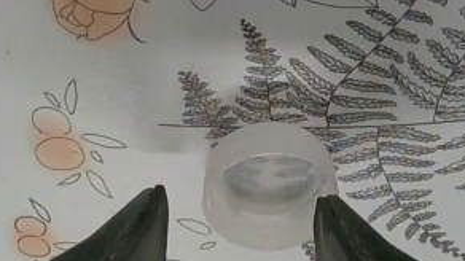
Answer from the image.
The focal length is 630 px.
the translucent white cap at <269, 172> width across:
0.033 meters
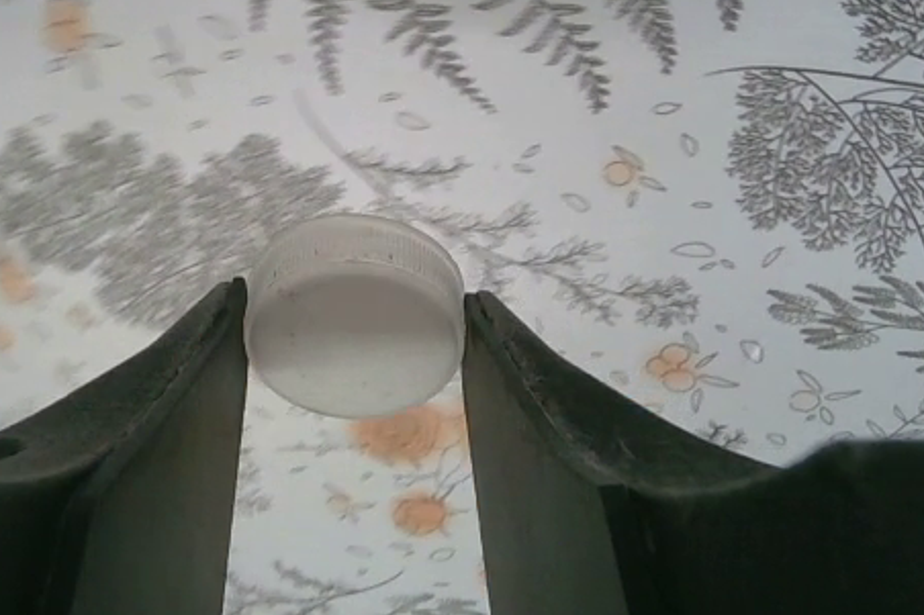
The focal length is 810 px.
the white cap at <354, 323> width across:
0.036 meters
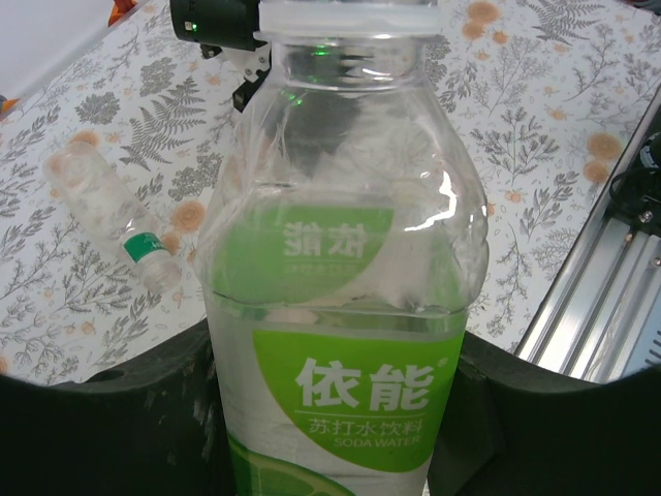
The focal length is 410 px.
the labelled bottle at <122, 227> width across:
0.062 meters
